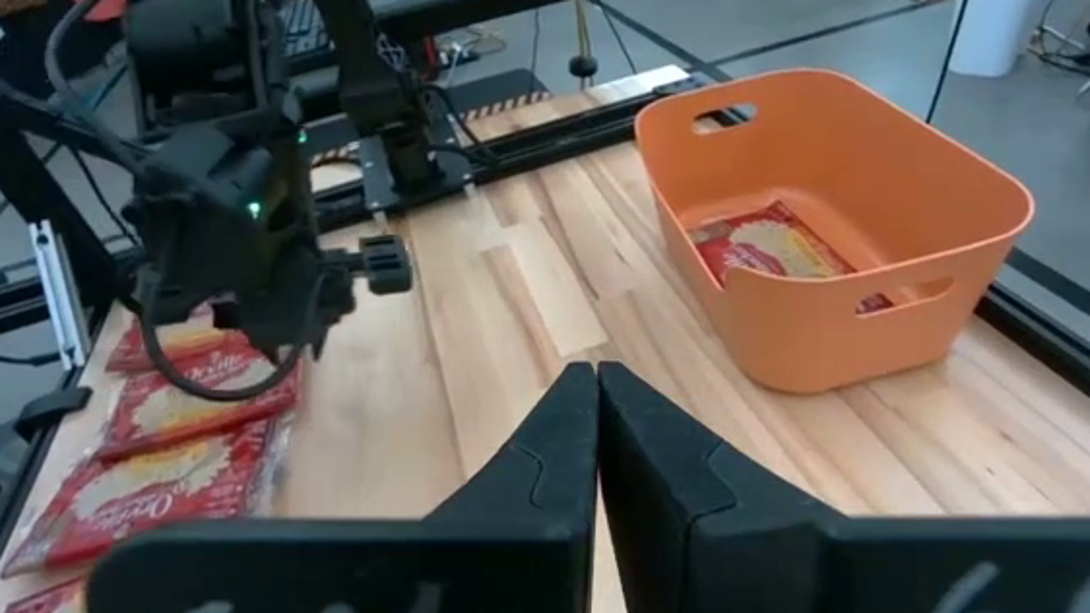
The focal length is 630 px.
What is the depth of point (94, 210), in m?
0.724
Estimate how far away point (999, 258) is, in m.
0.351
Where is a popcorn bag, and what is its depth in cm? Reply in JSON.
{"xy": [160, 418], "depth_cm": 50.4}
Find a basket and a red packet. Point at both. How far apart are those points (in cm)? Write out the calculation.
Basket: at (918, 212), depth ≈ 46.1 cm
Red packet: at (198, 480), depth ≈ 44.3 cm
Gap in the image plane ≈ 55.7 cm
Depth gap = 46.1 - 44.3 = 1.8 cm
Straight-line distance = √(gap in the image plane² + depth gap²) = √(55.7² + 1.8²) = 55.7 cm
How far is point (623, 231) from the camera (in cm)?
61.0
